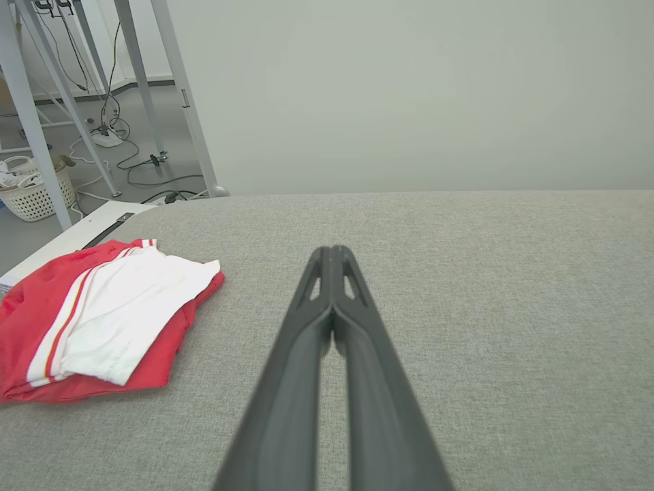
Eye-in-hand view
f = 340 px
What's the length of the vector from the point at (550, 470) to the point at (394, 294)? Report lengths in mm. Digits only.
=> 152
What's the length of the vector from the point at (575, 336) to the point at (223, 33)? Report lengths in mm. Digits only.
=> 635
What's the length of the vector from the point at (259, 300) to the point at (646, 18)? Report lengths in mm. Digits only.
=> 676
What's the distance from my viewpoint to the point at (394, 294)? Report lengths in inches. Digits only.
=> 11.6
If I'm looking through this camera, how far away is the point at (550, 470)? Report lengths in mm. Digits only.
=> 191
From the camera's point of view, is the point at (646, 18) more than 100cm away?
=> No
